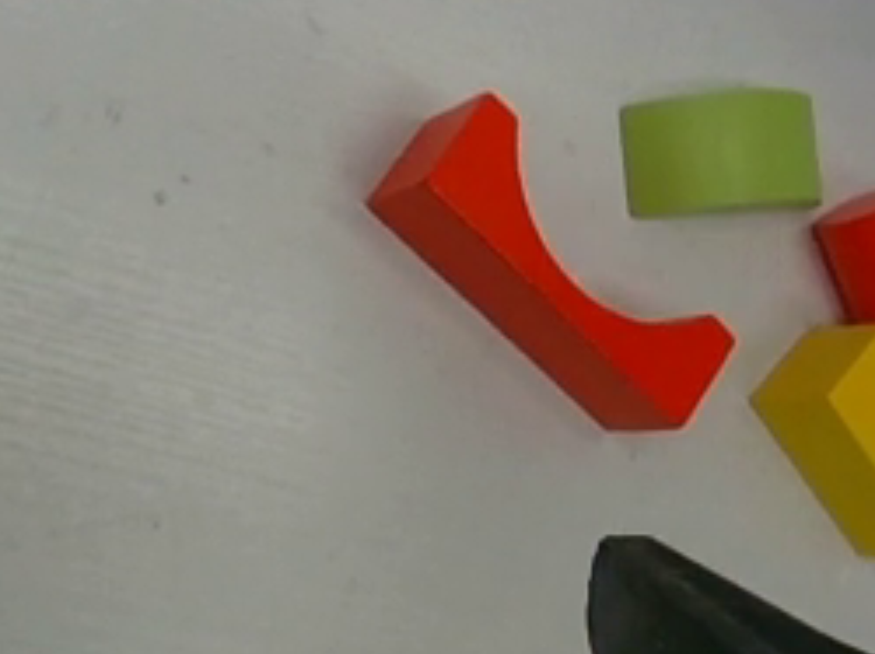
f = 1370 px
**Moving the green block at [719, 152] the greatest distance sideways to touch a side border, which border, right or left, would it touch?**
left

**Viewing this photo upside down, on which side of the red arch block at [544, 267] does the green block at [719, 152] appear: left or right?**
left

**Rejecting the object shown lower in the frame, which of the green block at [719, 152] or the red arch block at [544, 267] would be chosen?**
the green block

